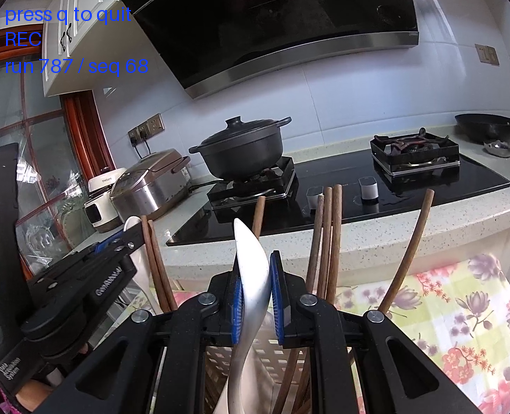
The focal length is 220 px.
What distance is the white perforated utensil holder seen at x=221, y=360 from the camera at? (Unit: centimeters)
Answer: 18.1 centimeters from the camera.
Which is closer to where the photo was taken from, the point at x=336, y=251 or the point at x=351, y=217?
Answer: That would be the point at x=336, y=251.
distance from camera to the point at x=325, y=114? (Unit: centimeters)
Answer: Approximately 72.9 centimeters.
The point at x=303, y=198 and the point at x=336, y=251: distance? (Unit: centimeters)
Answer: Approximately 36.1 centimeters.
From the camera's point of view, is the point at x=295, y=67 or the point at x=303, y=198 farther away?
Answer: Farther: the point at x=295, y=67
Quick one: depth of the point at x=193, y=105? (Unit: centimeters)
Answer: Roughly 84.3 centimeters.
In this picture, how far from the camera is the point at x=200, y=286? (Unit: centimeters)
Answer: Its depth is about 42.0 centimeters.
